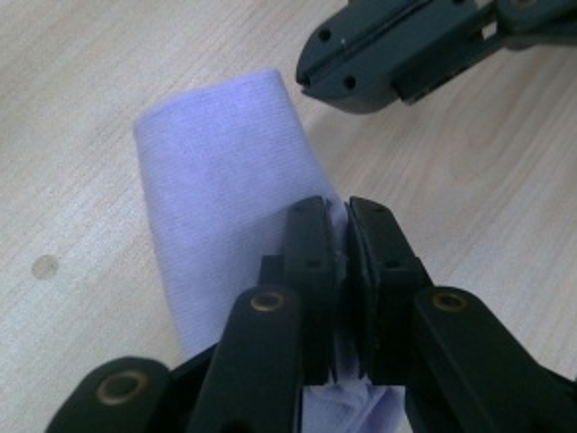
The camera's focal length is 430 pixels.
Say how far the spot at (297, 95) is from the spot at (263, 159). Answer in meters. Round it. 0.06 meters
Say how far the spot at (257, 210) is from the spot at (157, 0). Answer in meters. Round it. 0.08 meters
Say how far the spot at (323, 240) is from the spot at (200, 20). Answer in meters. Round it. 0.09 meters
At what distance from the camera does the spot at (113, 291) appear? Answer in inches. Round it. 5 inches
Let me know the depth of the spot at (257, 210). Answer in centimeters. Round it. 9 centimeters
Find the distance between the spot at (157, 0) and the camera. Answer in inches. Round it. 5 inches
